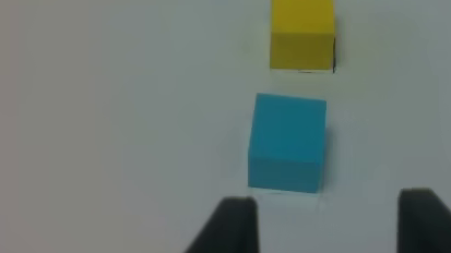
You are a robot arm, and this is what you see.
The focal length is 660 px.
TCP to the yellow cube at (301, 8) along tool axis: 30.2 cm
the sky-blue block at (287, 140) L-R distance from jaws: left by 0.3 cm
